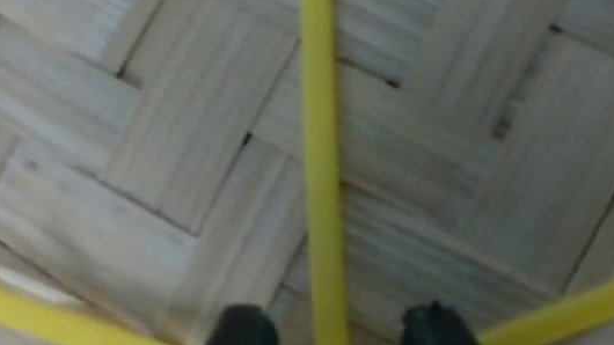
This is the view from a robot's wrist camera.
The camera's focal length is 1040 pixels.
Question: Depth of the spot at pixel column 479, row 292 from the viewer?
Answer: 0.124 m

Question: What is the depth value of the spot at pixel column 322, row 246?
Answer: 0.126 m

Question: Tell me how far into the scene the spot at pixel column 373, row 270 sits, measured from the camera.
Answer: 0.126 m

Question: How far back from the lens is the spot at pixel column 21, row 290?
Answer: 0.134 m

